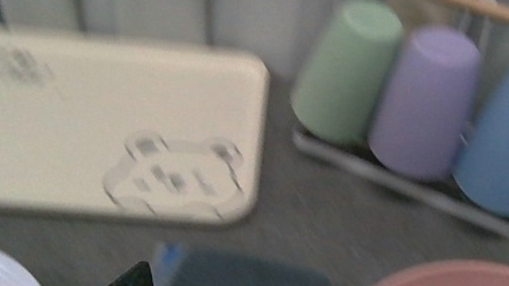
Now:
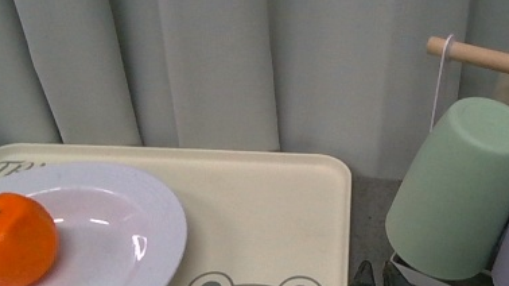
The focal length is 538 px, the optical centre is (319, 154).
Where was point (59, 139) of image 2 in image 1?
[1, 20]
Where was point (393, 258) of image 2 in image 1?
[297, 128]
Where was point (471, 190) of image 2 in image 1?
[354, 66]
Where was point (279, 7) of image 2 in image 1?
out of view
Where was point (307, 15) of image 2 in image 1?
out of view
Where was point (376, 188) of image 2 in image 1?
[288, 82]
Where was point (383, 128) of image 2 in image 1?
[297, 30]
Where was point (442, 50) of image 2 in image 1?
out of view
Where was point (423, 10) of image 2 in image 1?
out of view
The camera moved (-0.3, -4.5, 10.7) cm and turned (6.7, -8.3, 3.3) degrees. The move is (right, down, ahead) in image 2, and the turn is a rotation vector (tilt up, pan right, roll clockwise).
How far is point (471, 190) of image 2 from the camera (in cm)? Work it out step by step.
In image 1: (354, 66)
Lens distortion: small
With the camera's turn undone = (354, 66) rotated by (-6.7, 8.3, -3.3) degrees = (429, 125)
Disparity in y = 125 − 190 = -65 px
Pixels from centre = 125 − 154 = -29 px
Depth = (focal length × move down − pixels from centre × move ahead) ÷ disparity = (538 × (-4.5) − (-29) × 10.7) ÷ (-65) = (-2421 − (-310.3)) ÷ (-65) = -2110.7 ÷ (-65) = 32.5 cm
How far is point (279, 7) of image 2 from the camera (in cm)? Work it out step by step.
In image 1: out of view, so can't triangulate
Estimated depth ≈ 48.0 cm
